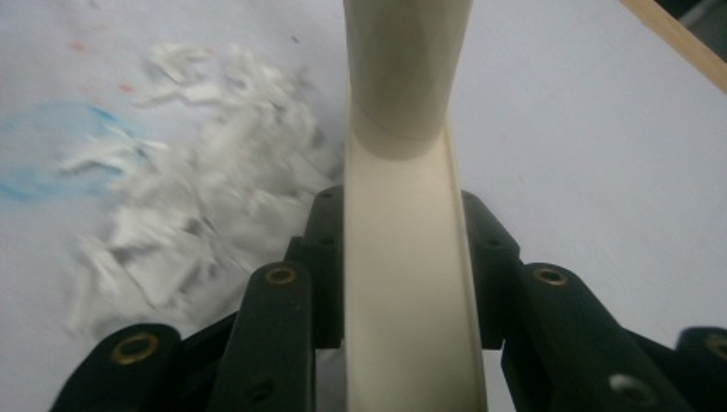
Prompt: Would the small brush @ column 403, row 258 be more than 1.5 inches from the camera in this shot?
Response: Yes.

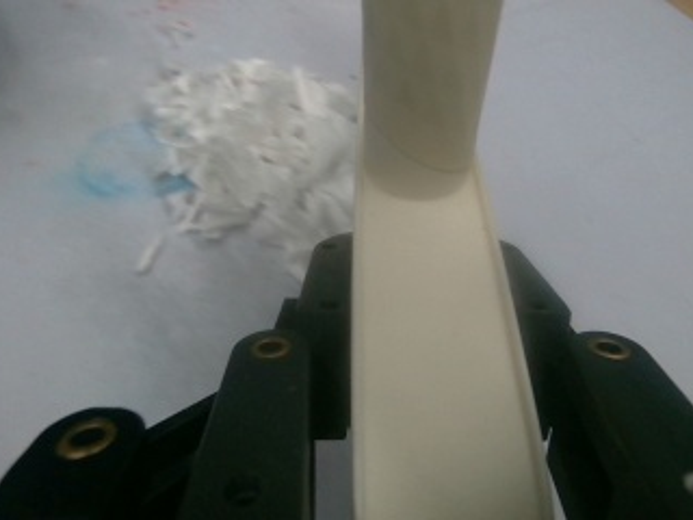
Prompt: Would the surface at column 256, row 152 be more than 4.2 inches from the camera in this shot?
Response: Yes.

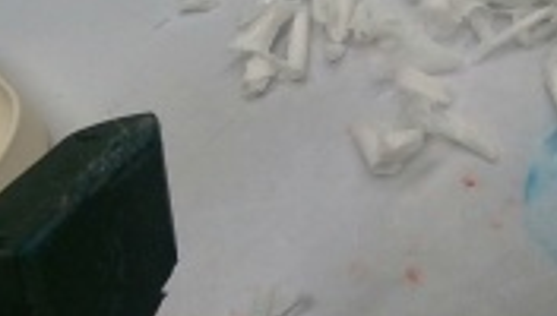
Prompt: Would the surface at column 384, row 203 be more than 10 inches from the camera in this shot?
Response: No.

